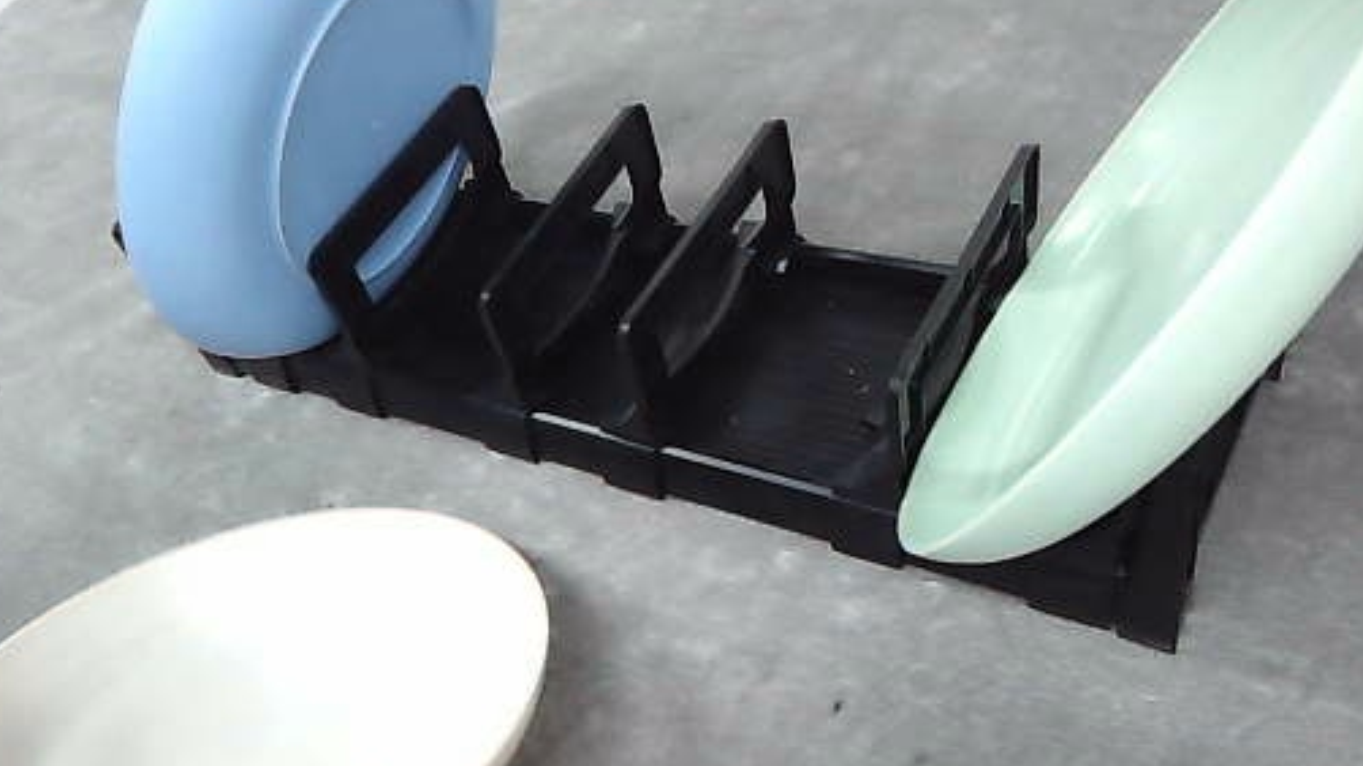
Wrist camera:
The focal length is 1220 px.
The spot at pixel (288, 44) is one hundred fifty-one millimetres above the table.
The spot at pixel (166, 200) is one hundred twenty-nine millimetres above the table.
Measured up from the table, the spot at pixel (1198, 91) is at eighty millimetres.
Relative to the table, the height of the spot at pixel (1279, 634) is zero millimetres.
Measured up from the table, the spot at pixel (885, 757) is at zero millimetres.
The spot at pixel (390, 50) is one hundred nineteen millimetres above the table.
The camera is three hundred twenty-two millimetres above the table.
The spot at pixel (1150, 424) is one hundred twenty-four millimetres above the table.
